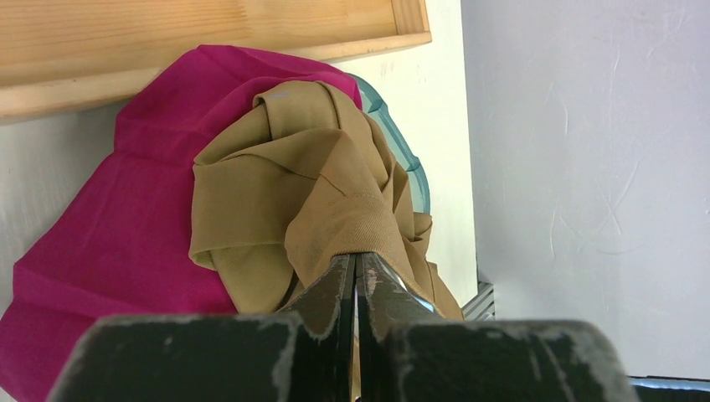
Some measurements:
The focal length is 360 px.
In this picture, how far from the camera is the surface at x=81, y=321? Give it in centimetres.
~21.3 centimetres
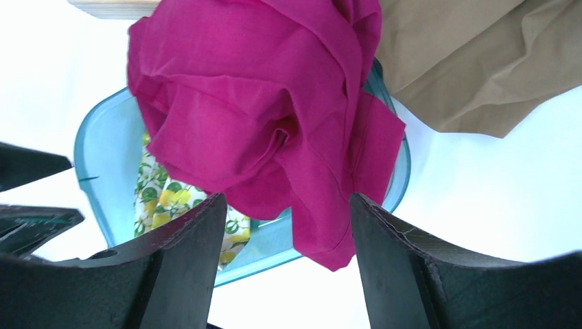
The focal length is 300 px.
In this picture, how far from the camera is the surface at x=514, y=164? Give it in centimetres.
~35.5 centimetres
